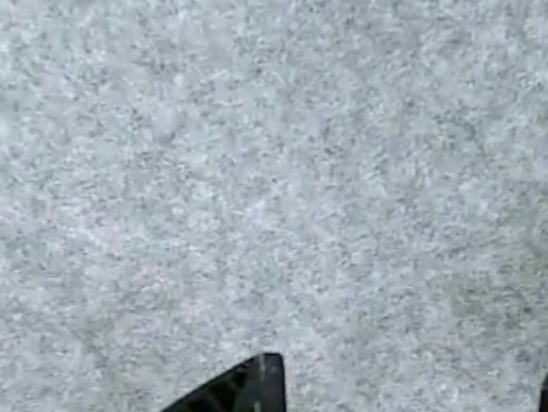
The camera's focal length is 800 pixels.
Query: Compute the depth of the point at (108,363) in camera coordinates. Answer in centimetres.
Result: about 24.0 centimetres
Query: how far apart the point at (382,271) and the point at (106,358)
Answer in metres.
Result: about 0.086 metres
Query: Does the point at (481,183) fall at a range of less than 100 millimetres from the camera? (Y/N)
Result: N
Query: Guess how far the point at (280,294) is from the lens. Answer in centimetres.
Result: about 22.9 centimetres
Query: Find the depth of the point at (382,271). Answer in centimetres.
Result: about 22.5 centimetres
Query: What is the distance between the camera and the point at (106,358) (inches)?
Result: about 9.4 inches
